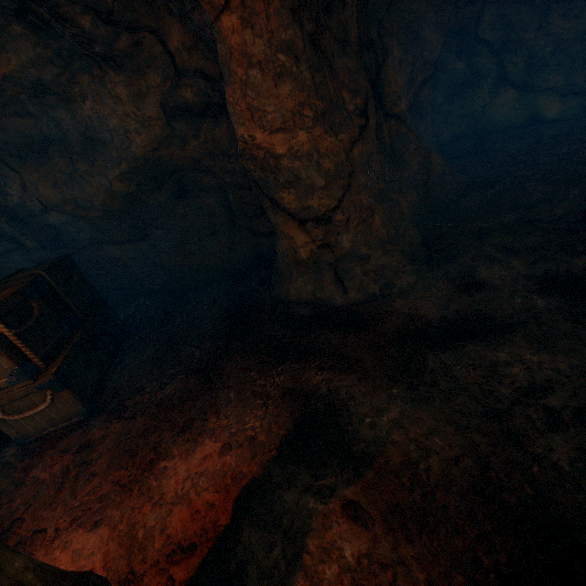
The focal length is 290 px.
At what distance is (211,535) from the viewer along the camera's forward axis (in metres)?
2.25

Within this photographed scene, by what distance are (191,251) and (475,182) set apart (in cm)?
610

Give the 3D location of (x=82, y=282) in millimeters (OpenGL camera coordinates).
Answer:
(-3477, 174, -4848)

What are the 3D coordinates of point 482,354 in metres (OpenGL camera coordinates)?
(1.81, -0.59, -2.81)

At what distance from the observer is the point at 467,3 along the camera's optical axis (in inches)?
287

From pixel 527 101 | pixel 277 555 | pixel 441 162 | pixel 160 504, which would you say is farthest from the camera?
pixel 527 101

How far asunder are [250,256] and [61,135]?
163 inches

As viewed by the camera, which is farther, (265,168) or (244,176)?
(244,176)

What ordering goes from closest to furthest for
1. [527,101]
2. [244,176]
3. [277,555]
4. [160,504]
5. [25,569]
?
[25,569] < [277,555] < [160,504] < [244,176] < [527,101]

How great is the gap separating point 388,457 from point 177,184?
602 centimetres

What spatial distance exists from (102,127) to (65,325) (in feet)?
11.5

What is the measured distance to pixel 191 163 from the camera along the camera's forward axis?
18.0 ft

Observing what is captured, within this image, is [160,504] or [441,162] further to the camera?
[441,162]

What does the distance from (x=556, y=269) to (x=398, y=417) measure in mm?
2450

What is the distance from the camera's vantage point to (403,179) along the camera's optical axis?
5684 millimetres

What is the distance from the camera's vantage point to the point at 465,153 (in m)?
8.08

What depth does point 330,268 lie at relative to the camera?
411cm

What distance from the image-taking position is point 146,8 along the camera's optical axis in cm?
375

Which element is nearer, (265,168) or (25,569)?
(25,569)

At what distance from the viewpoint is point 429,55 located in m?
7.14

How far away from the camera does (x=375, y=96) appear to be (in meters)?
5.06

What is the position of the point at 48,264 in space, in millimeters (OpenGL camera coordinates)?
(-3670, 434, -4406)

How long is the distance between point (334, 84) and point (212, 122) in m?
2.27
